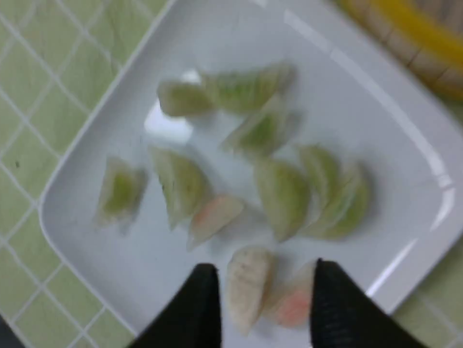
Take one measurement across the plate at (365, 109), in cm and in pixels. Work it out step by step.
True size ≈ 24.8 cm
Edges: (128, 325), (379, 48)
Size in the image = √((379 - 128)² + (325 - 48)²) = 374 px
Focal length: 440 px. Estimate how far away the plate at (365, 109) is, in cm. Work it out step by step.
Distance = focal length × true size / size in the image = 440 × 24.8 / 374 = 29.2 cm
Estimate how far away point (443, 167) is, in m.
0.268
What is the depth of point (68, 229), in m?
0.319
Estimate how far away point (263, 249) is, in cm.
29.2
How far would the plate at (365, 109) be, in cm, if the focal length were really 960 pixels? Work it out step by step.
Distance = focal length × true size / size in the image = 960 × 24.8 / 374 = 63.7 cm
